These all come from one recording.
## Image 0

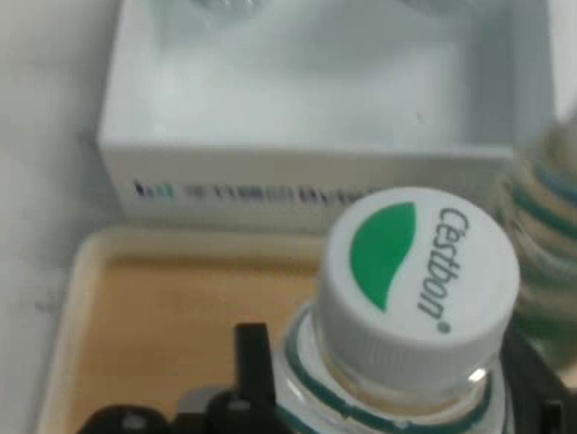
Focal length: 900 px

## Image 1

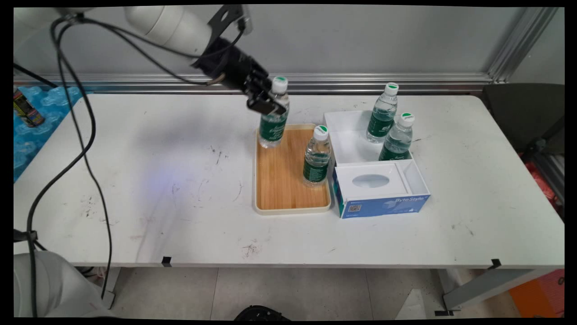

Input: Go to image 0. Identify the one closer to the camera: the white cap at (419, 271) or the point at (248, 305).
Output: the white cap at (419, 271)
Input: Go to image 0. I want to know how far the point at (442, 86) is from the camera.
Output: 19.1 inches
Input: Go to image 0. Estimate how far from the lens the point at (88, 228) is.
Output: 18.0 inches
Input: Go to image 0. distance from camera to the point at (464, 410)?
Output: 6.3 inches
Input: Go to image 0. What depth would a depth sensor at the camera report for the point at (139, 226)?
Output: 17.7 inches
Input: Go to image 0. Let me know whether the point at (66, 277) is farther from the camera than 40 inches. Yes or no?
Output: no
